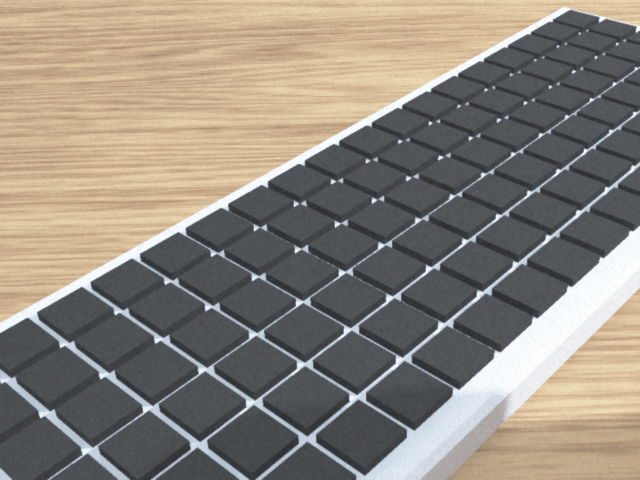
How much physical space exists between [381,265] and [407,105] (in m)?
0.11

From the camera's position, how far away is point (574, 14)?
1.437 ft

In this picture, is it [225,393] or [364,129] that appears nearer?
[225,393]

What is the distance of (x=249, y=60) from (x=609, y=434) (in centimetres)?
27.4

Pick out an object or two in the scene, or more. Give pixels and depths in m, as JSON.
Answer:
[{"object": "keyboard", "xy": [354, 288], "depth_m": 0.272}]

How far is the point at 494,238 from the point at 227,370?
0.10m

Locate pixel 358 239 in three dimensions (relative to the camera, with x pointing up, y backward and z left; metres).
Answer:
(0.000, -0.292, -0.012)

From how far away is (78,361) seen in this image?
0.820 ft

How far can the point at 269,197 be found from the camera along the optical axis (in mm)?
315

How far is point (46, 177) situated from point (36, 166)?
0.01m

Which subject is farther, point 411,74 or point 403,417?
point 411,74

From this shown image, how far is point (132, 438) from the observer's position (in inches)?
8.90

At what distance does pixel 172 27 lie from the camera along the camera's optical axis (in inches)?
19.25

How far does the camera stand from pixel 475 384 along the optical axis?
0.24m

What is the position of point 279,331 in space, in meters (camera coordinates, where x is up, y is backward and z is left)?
(-0.026, -0.257, 0.011)

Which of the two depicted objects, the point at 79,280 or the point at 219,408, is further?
the point at 79,280

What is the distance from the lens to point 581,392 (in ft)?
0.84

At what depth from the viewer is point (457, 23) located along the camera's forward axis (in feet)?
1.57
